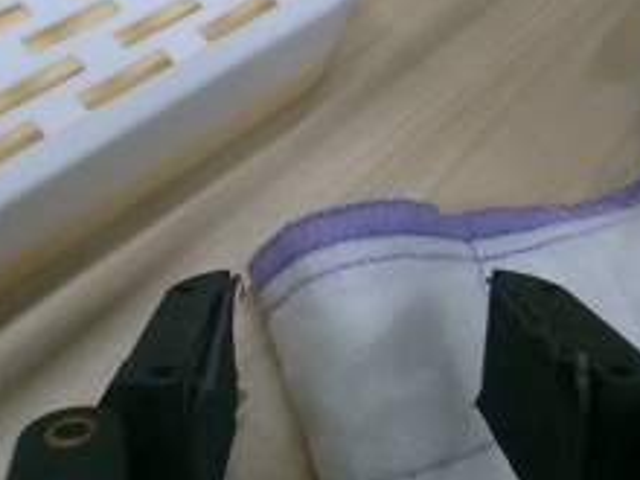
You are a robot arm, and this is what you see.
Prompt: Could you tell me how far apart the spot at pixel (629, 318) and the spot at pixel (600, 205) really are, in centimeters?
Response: Looks like 3.4 cm.

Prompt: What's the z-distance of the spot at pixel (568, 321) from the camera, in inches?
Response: It's 3.2 in away.

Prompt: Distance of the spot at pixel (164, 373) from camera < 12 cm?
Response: yes

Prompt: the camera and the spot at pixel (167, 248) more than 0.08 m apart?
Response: yes

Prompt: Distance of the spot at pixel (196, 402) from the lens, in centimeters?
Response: The camera is 7.1 cm from the spot at pixel (196, 402).

